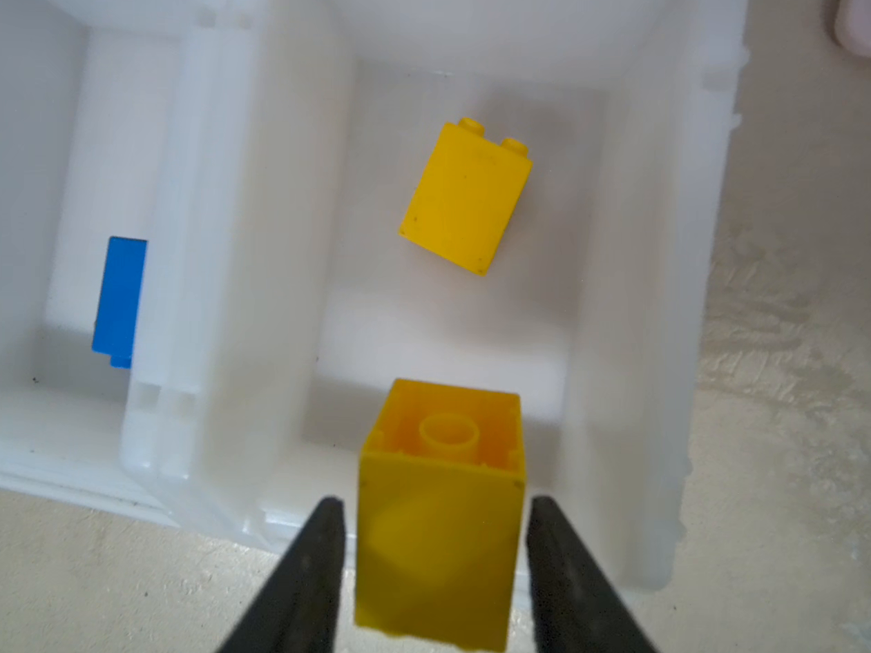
Q1. If you removed whichever of the blue lego at pixel (120, 301) or the yellow lego at pixel (467, 197) is further right in the image, which would remain?
1: the yellow lego
2: the blue lego
A1. 2

Q2. If this photo were turned upside down, which would then appear higher in it: the blue lego at pixel (120, 301) or the yellow lego at pixel (467, 197)?
1: the yellow lego
2: the blue lego
A2. 2

Q3. If a laser pointer's dot moved from the blue lego at pixel (120, 301) to the yellow lego at pixel (467, 197) on a screen displaying this picture, would it travel right or left?
1: left
2: right
A3. 2

